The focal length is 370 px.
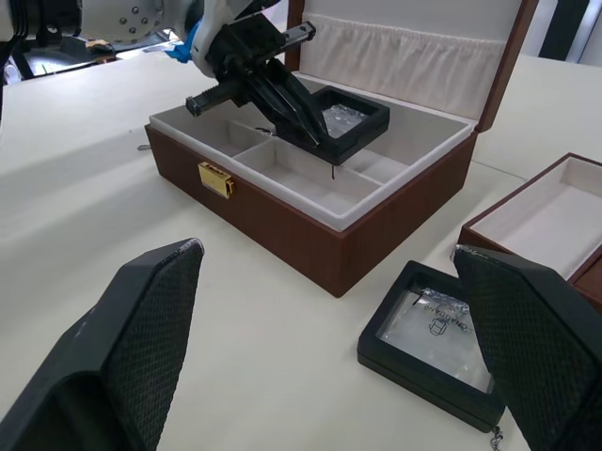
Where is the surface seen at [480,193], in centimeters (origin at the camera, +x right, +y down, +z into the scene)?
(15.3, -2.7, 30.9)

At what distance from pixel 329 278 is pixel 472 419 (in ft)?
0.331

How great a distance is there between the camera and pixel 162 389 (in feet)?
0.242

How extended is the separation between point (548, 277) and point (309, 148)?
227mm

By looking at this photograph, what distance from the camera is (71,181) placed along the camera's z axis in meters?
0.350

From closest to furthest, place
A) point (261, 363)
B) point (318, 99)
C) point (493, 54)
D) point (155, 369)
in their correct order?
point (155, 369), point (261, 363), point (493, 54), point (318, 99)

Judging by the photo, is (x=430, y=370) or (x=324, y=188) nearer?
(x=430, y=370)

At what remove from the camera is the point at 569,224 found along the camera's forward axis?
0.851 ft

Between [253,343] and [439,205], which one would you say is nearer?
[253,343]

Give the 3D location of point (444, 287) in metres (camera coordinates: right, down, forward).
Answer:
(0.084, 0.037, 0.214)

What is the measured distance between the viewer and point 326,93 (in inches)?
12.99

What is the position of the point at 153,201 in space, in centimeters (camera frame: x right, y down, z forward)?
(-12.7, -2.0, 31.9)

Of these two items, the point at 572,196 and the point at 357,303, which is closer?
the point at 357,303

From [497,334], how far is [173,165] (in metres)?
0.289

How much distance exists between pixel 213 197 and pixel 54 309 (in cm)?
12.9

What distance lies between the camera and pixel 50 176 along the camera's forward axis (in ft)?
1.179

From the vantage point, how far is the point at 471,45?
28.3cm

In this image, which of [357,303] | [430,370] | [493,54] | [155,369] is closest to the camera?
[155,369]

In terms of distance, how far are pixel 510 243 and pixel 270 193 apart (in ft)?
0.545

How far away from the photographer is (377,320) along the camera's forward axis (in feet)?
0.639

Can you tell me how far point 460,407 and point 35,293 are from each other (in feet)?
0.858

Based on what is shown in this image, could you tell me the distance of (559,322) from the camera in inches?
2.50

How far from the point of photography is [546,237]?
0.250 m
